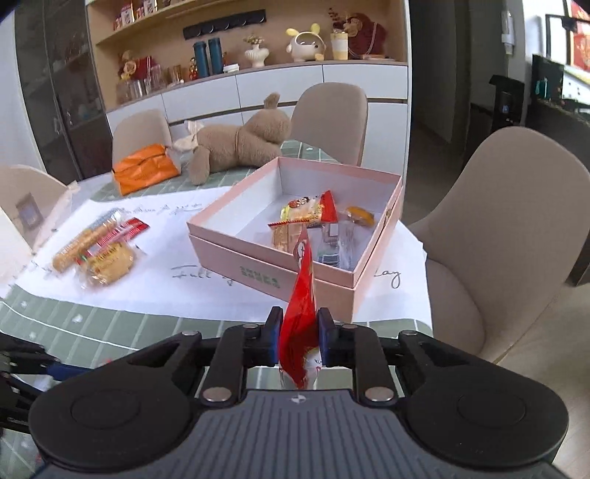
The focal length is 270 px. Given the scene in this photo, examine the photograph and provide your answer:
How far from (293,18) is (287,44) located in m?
0.166

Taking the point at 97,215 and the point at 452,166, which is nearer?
the point at 97,215

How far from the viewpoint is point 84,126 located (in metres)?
1.187

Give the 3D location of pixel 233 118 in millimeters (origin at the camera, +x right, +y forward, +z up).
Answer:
(-318, 1225, 649)

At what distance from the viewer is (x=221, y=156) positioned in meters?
0.517

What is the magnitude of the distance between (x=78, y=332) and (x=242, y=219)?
0.277 meters

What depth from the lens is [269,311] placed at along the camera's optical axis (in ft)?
0.887

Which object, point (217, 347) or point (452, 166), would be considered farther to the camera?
point (452, 166)

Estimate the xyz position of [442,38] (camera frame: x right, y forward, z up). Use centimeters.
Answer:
(148.6, 189.7, 216.5)

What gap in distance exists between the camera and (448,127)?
245.4 centimetres

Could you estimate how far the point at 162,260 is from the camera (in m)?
0.347

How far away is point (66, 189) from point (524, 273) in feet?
4.142

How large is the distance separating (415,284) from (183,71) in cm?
164.1

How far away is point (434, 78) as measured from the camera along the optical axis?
92.66 inches

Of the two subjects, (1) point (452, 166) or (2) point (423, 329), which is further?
(1) point (452, 166)

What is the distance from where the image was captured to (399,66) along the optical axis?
101.3cm

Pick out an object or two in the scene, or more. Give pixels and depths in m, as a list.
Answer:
- plush bear (240, 144): 0.513 m
- open pink box (258, 269): 0.260 m
- orange bag (144, 173): 0.539 m

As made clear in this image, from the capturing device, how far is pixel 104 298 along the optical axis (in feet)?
0.980
